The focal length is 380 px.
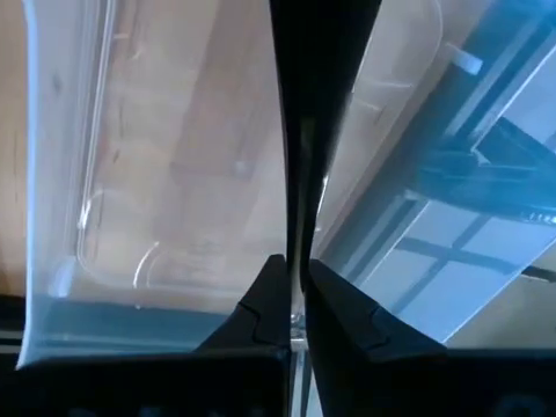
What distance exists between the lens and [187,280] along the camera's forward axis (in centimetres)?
20.5

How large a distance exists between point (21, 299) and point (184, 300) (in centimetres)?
8.2

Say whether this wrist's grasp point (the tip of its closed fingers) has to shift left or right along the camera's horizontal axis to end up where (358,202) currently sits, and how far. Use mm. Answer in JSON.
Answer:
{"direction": "right", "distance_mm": 33}

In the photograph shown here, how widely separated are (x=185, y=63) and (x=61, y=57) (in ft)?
0.133

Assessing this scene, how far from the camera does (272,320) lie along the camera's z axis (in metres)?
0.067

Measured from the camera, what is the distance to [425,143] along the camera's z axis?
0.578ft

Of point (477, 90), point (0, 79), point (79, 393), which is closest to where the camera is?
point (79, 393)

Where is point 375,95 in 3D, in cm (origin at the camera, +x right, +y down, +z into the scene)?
(4.0, -4.7, 15.7)

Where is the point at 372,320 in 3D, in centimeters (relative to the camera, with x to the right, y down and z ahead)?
(1.7, 2.0, 6.8)

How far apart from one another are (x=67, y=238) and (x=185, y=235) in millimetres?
53

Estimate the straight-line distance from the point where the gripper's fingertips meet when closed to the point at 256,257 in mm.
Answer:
98

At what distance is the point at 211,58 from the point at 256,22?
20mm

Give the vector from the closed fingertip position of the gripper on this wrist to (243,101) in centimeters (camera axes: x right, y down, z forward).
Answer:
(-2.1, -6.1, 3.7)

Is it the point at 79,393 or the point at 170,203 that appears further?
the point at 170,203

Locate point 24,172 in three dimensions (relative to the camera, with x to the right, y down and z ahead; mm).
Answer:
(-100, -14, 145)

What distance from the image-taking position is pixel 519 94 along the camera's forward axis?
0.169 metres

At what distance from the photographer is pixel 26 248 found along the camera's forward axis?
16.8 centimetres

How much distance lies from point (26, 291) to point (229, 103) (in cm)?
14.1

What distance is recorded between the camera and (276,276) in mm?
88

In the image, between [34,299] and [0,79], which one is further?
[34,299]

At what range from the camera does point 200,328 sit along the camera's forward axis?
0.729 ft

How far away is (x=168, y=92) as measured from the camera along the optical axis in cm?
13.8

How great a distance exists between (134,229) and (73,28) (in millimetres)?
89

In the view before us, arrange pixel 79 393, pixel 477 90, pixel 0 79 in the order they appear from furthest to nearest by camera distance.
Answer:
1. pixel 477 90
2. pixel 0 79
3. pixel 79 393

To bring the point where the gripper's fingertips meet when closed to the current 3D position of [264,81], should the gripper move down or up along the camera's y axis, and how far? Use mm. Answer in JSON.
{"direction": "up", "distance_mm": 67}

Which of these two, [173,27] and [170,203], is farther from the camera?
[170,203]

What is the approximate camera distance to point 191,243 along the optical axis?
0.188m
